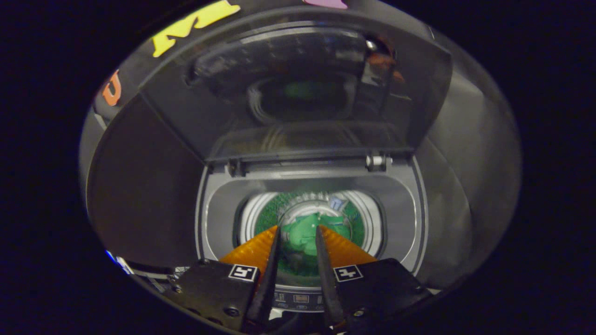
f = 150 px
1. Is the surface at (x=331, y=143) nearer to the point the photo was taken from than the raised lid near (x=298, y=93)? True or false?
False.
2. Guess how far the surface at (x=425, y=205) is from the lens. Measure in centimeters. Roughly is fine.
The distance from the camera to the surface at (x=425, y=205) is 15 centimeters.
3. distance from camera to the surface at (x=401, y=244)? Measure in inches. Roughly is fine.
Along the camera's viewing axis, the surface at (x=401, y=244) is 6 inches out.
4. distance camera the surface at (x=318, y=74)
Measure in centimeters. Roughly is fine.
Seen from the camera, the surface at (x=318, y=74) lies at a depth of 11 centimeters.
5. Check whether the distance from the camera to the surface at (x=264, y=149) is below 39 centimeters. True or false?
True.
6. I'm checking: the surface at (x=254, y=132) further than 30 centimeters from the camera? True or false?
False.
